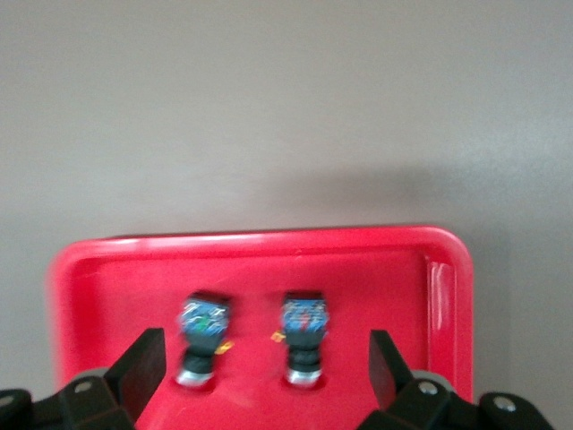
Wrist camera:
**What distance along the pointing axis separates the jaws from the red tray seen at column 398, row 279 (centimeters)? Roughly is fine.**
13 centimetres

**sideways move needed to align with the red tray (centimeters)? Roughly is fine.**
10 centimetres right

